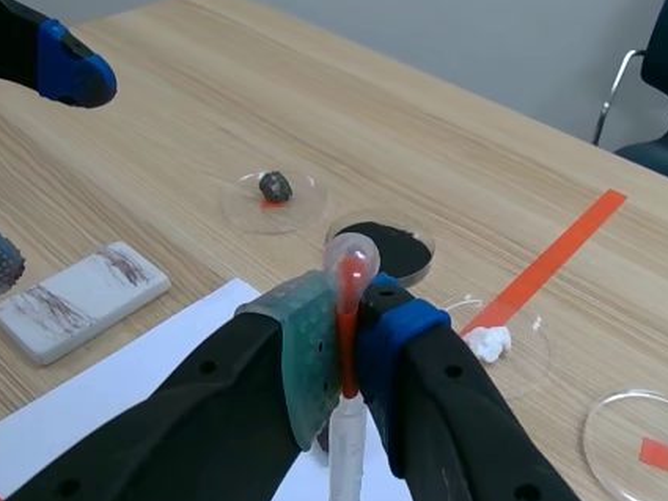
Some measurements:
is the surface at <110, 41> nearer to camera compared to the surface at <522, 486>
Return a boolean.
false
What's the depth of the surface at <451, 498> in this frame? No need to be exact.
In camera coordinates, the surface at <451, 498> has a depth of 71 millimetres.
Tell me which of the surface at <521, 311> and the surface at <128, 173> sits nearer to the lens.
Of the surface at <521, 311> and the surface at <128, 173>, the lower depth value goes to the surface at <521, 311>.
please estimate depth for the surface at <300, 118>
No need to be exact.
The distance from the camera to the surface at <300, 118> is 665 millimetres.
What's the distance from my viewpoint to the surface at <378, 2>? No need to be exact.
The camera's distance to the surface at <378, 2> comes out to 1277 millimetres.
